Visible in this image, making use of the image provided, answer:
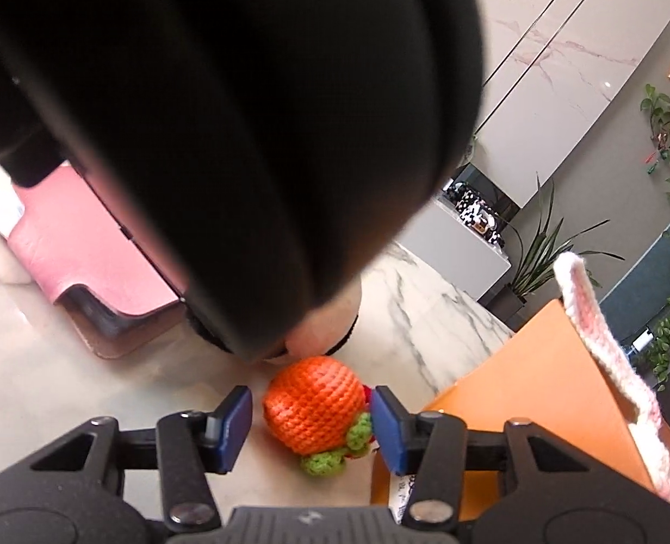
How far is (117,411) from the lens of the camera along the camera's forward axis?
0.139m

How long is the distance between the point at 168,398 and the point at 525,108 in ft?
5.724

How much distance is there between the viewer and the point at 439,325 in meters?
0.394

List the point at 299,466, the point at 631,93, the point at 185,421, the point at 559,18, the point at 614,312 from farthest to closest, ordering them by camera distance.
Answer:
the point at 614,312
the point at 631,93
the point at 559,18
the point at 299,466
the point at 185,421

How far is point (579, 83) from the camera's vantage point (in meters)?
1.385

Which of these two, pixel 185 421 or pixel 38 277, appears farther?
pixel 38 277

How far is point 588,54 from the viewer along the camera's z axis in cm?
131.4

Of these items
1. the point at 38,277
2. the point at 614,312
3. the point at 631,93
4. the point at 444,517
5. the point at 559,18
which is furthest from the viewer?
the point at 614,312

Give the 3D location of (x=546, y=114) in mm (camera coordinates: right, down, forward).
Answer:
(902, -677, 1475)

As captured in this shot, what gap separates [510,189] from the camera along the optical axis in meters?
1.654

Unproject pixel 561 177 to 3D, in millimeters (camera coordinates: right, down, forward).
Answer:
(1032, -440, 1620)

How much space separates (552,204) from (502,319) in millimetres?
563

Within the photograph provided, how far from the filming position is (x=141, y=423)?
143 millimetres

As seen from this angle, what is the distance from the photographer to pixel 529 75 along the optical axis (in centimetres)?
140.6

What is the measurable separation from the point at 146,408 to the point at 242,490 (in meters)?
0.053

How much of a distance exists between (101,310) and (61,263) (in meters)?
0.029

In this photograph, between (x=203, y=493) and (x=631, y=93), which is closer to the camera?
(x=203, y=493)

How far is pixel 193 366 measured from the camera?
18.2 cm

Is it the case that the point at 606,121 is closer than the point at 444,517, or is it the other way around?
the point at 444,517

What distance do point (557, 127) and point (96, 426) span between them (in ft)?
6.127

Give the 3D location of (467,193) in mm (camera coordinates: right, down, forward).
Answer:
(566, -339, 1654)

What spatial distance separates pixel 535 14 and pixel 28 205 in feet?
5.918

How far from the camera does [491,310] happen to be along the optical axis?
168.5 cm
